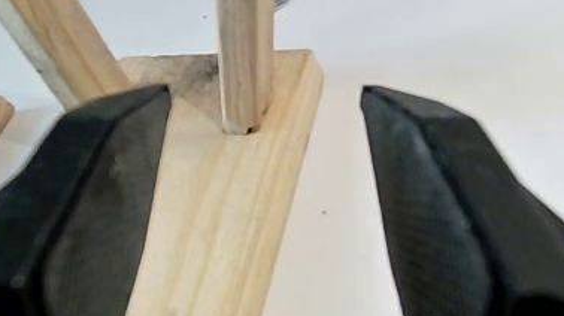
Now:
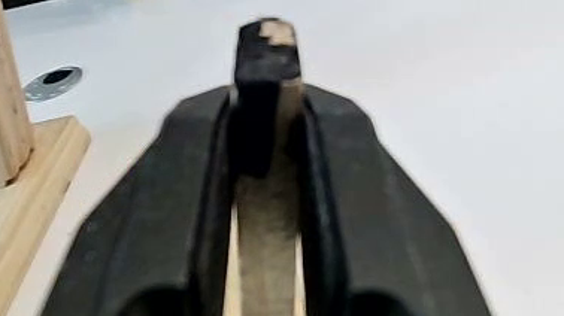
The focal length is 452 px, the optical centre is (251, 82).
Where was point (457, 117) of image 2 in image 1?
out of view
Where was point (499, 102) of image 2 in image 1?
out of view
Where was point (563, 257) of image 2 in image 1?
out of view
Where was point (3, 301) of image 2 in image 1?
[266, 300]
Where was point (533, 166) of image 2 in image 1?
out of view
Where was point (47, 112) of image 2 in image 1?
hidden
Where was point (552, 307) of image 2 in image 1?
out of view
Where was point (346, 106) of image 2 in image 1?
on the gripper
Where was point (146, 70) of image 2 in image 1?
out of view
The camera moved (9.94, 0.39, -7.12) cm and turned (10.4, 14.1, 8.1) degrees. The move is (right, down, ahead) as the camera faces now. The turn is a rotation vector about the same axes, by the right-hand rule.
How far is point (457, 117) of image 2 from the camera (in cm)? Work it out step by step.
Same point in image 1: out of view, so can't triangulate
Depth ≈ 26.4 cm
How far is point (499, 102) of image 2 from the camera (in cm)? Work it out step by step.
Same point in image 1: out of view, so can't triangulate
Depth ≈ 26.5 cm
